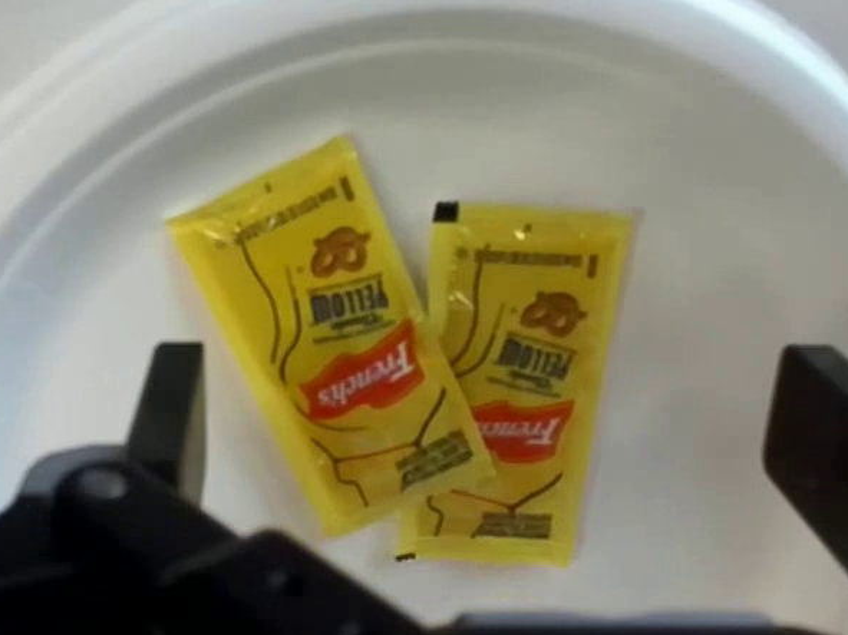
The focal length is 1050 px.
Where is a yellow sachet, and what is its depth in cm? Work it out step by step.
Pixel: (289, 251)
Edges: (250, 382), (418, 304)
Size in pixels = √((418 − 250)² + (382 − 304)²) = 185 px
Physical size ≈ 3.6 cm
Distance from the camera = focal length × physical size / size in pixels = 1050 × 3.6 / 185 = 20.4 cm
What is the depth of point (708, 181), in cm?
20.3
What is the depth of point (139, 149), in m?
0.180
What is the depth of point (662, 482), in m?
0.227
